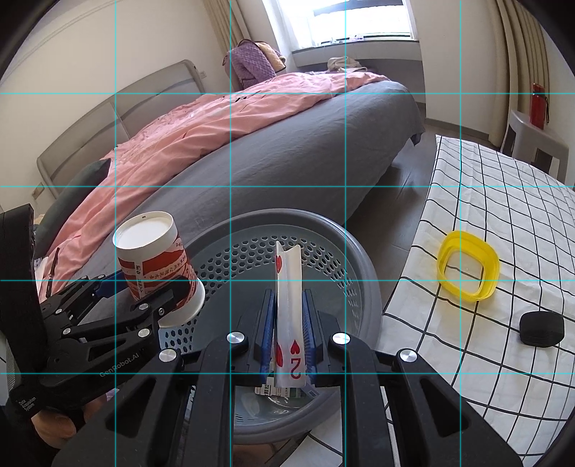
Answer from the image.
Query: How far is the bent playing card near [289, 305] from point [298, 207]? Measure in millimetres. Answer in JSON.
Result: {"answer_mm": 345}
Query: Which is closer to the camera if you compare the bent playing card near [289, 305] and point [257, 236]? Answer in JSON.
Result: {"answer": "bent playing card near [289, 305]"}
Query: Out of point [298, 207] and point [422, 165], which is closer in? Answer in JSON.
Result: {"answer": "point [298, 207]"}
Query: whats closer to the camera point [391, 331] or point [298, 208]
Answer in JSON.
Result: {"answer": "point [391, 331]"}
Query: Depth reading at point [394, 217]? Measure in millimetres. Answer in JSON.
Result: {"answer_mm": 873}
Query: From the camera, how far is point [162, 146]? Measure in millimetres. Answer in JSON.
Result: {"answer_mm": 494}
